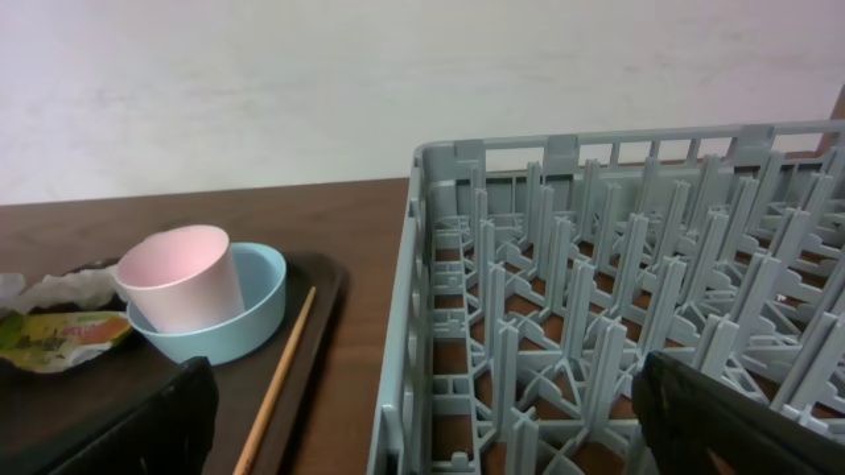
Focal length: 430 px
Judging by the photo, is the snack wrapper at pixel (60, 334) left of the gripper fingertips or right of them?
left
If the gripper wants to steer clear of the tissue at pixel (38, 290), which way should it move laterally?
right
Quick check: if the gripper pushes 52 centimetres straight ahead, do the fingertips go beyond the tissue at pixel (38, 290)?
yes
